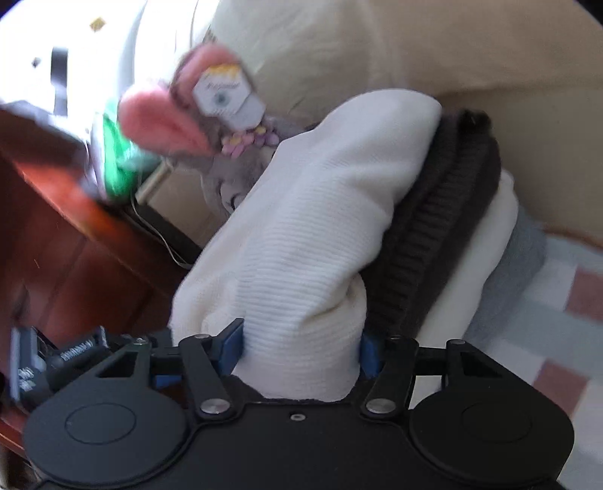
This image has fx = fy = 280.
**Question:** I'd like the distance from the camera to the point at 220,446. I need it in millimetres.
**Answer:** Maybe 45 millimetres.

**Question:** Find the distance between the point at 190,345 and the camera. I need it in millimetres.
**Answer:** About 91 millimetres.

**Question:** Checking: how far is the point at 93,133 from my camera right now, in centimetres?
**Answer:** Maybe 47.4 centimetres.

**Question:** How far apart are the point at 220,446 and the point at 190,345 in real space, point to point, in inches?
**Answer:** approx 2.0 inches

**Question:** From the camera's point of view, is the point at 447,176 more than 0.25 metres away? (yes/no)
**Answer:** no

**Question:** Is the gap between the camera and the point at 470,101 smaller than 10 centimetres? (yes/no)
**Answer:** no

